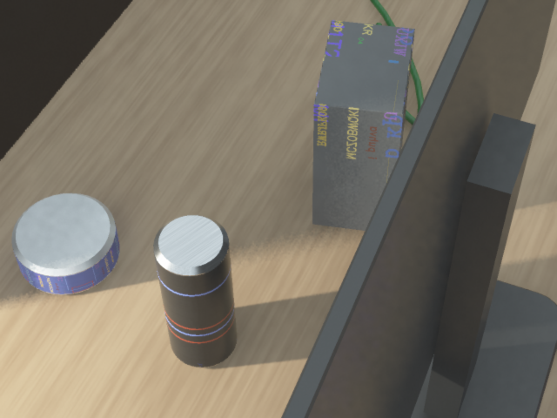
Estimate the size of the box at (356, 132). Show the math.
Real span ≈ 17.4 cm
Opposite edges: (346, 227), (369, 24)
Span in the image = √((369 - 346)² + (227 - 24)²) = 204 px
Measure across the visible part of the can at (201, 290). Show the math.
Real span ≈ 5.2 cm
Opposite edges: (161, 294), (232, 287)
Span in the image = √((232 - 161)² + (294 - 287)²) = 71 px
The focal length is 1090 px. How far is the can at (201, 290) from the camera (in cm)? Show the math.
Depth = focal length × real span / span in the image = 1090 × 5.2 / 71 = 79.8 cm
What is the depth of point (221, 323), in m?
0.806
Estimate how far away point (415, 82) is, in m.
1.029
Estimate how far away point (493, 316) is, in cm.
86.2
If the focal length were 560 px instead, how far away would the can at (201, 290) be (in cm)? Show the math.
Depth = focal length × real span / span in the image = 560 × 5.2 / 71 = 41.0 cm
